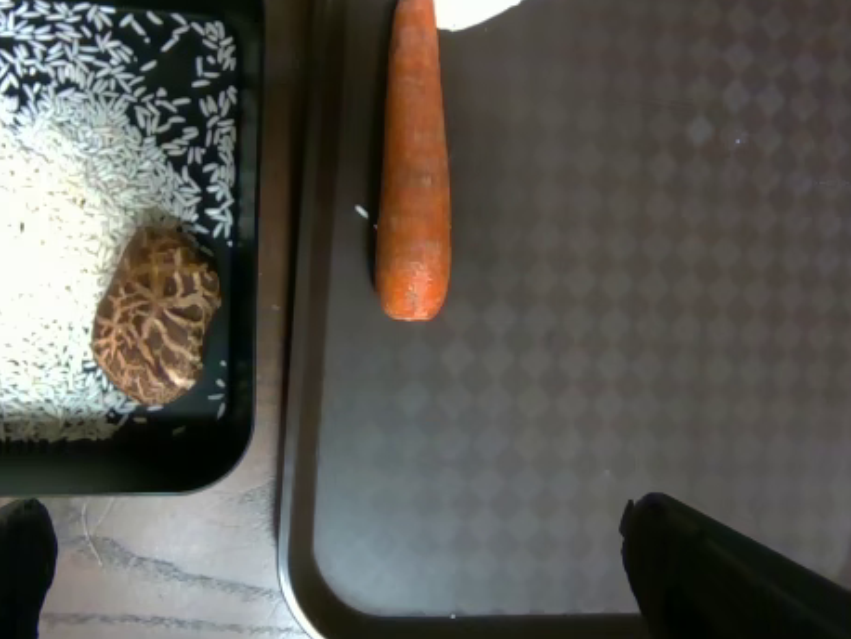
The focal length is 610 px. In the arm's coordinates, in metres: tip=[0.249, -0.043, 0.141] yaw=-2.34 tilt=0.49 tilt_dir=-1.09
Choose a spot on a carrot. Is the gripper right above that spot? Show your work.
Carrot: pixel (413, 275)
Spot straight below the gripper: (276, 401)
Offset right in the image ~ 0.048 m
Offset up in the image ~ 0.049 m
Image right, in the arm's axes = (cos(yaw), sin(yaw)) = (cos(-2.34), sin(-2.34)) = (-0.696, -0.718)
Image up, in the arm's axes = (-sin(yaw), cos(yaw)) = (0.718, -0.696)
Move = offset right * image right + offset up * image up = 0.048 * (-0.696, -0.718) + 0.049 * (0.718, -0.696) = (0.002, -0.069) m
Goal = tip + move = (0.249, -0.043) + (0.002, -0.069) = (0.251, -0.112) m
Distance to move = sqrt(0.002**2 + (-0.069)**2) = 0.069 m
Lined up (within 0.02 m)? 0.069 >= 0.02, so no
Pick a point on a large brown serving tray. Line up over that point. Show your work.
Large brown serving tray: pixel (673, 350)
Spot straight below the gripper: (276, 401)
Offset right in the image ~ 0.176 m
Offset up in the image ~ 0.020 m
Image right, in the arm's axes = (cos(yaw), sin(yaw)) = (cos(-2.34), sin(-2.34)) = (-0.696, -0.718)
Image up, in the arm's axes = (-sin(yaw), cos(yaw)) = (0.718, -0.696)
Move = offset right * image right + offset up * image up = 0.176 * (-0.696, -0.718) + 0.020 * (0.718, -0.696) = (-0.108, -0.140) m
Goal = tip + move = (0.249, -0.043) + (-0.108, -0.140) = (0.141, -0.183) m
Distance to move = sqrt((-0.108)**2 + (-0.140)**2) = 0.177 m
Lined up before the move (within 0.02 m)? 0.177 >= 0.02, so no
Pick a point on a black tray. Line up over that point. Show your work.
Black tray: pixel (170, 454)
Spot straight below the gripper: (276, 401)
Offset right in the image ~ -0.041 m
Offset up in the image ~ -0.021 m
Image right, in the arm's axes = (cos(yaw), sin(yaw)) = (cos(-2.34), sin(-2.34)) = (-0.696, -0.718)
Image up, in the arm's axes = (-sin(yaw), cos(yaw)) = (0.718, -0.696)
Move = offset right * image right + offset up * image up = -0.041 * (-0.696, -0.718) + (-0.021) * (0.718, -0.696) = (0.013, 0.044) m
Goal = tip + move = (0.249, -0.043) + (0.013, 0.044) = (0.262, 0.001) m
Distance to move = sqrt(0.013**2 + 0.044**2) = 0.046 m
Lined up before the move (within 0.02 m)? 0.046 >= 0.02, so no
